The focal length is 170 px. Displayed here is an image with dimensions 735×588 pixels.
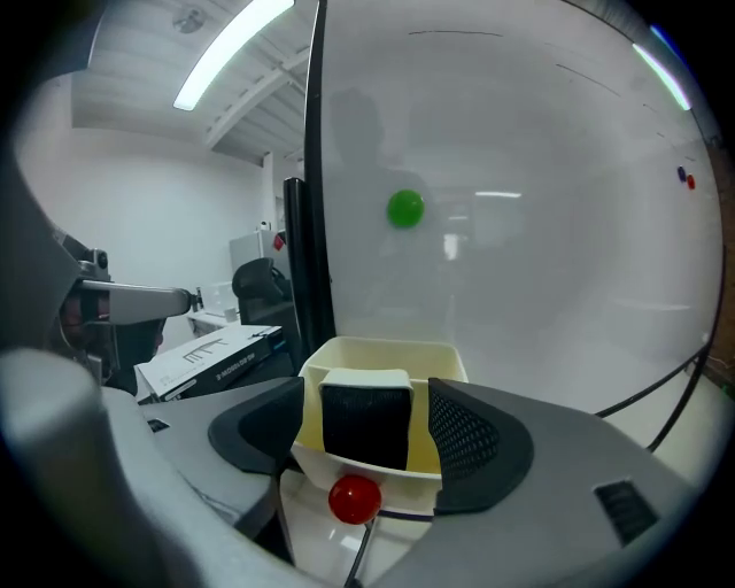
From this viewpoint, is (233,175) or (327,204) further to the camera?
(233,175)

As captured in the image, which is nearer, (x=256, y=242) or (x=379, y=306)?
(x=379, y=306)

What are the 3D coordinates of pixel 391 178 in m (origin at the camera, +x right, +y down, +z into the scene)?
(0.020, -0.101, 0.135)

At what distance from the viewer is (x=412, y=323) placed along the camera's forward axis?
15.4 centimetres

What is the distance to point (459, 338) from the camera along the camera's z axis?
0.146m

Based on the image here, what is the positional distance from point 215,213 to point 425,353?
8.929 feet

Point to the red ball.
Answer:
(355, 497)

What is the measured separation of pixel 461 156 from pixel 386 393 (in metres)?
0.189

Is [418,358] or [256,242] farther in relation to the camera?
[256,242]

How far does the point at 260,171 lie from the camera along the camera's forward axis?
2156 millimetres

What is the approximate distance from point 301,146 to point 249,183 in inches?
39.80

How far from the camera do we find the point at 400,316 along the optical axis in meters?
0.156

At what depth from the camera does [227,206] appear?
1800mm

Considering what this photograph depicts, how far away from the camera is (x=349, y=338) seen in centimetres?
17.0

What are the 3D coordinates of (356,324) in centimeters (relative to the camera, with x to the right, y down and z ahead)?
(-1.2, 3.1, 17.0)

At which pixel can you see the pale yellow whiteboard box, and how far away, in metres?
(384,342), 0.161 metres

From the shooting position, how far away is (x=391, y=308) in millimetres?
157

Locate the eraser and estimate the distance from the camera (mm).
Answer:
(364,419), 91 mm

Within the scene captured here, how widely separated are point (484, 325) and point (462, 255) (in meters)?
0.066

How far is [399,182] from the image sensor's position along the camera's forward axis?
5.28 inches
